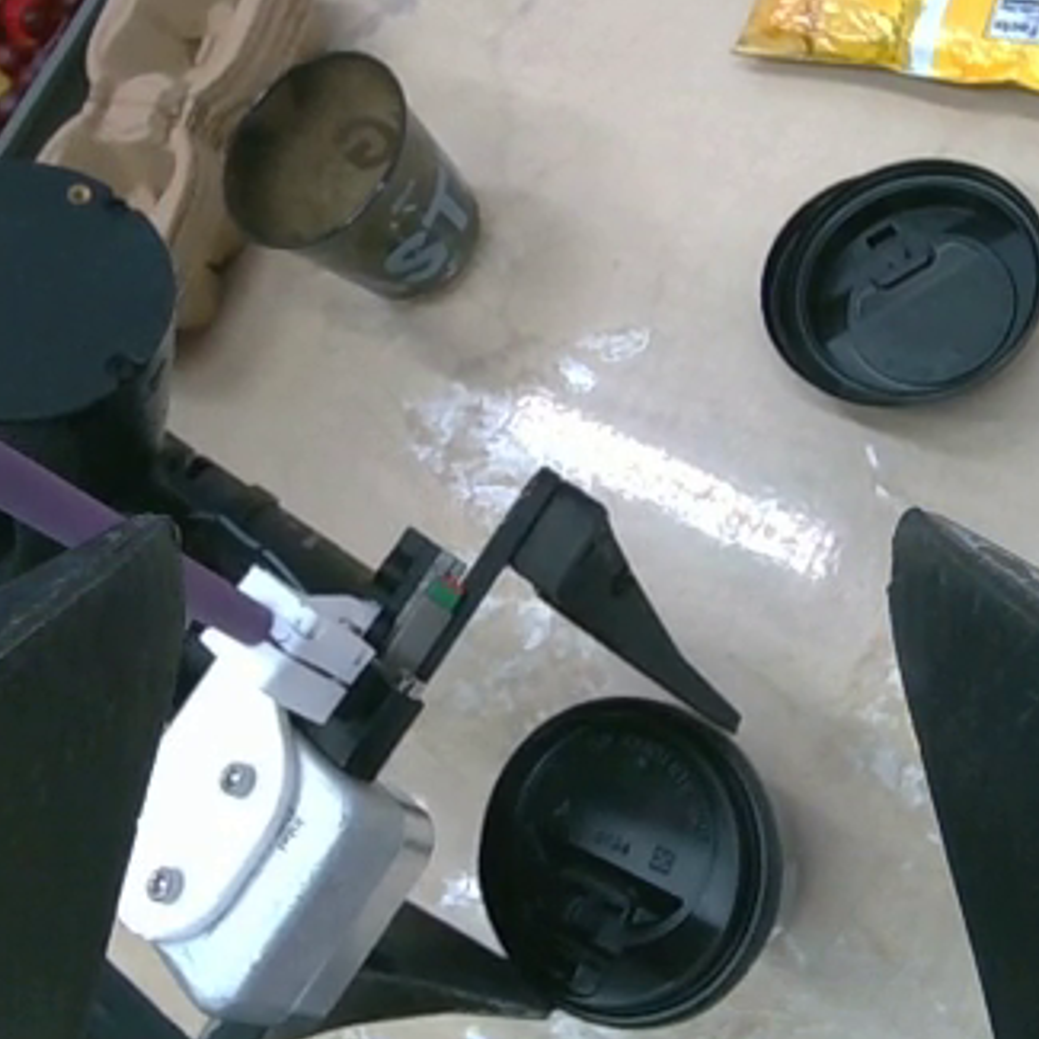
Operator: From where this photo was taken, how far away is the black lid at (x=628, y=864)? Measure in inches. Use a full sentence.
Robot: From where the picture was taken, the black lid at (x=628, y=864) is about 13.6 in away.
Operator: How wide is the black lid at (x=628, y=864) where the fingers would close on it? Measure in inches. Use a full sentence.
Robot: Width-wise, the black lid at (x=628, y=864) comes in at 3.4 in.
